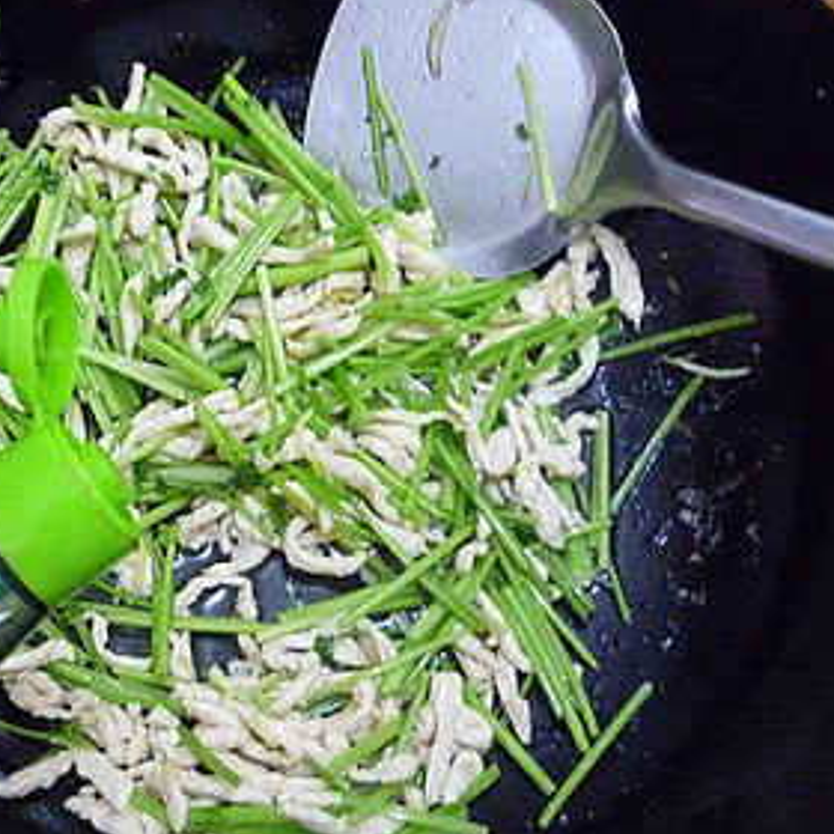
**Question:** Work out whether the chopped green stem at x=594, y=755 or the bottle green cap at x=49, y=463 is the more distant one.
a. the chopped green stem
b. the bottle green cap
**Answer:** a. the chopped green stem

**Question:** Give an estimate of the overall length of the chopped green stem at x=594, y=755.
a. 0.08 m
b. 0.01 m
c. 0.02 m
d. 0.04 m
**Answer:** d. 0.04 m

